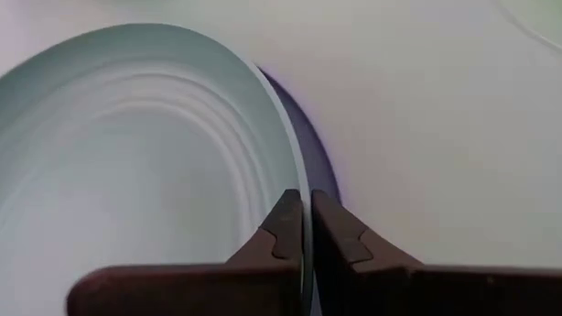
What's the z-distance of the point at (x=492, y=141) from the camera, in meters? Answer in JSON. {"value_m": 0.157}
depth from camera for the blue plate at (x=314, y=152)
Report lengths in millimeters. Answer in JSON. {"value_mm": 169}
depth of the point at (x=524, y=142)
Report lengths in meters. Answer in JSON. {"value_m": 0.155}
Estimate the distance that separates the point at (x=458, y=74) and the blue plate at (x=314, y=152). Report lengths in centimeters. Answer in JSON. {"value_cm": 9.5}
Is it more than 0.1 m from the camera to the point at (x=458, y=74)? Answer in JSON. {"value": true}
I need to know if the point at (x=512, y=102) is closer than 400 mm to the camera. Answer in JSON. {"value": true}
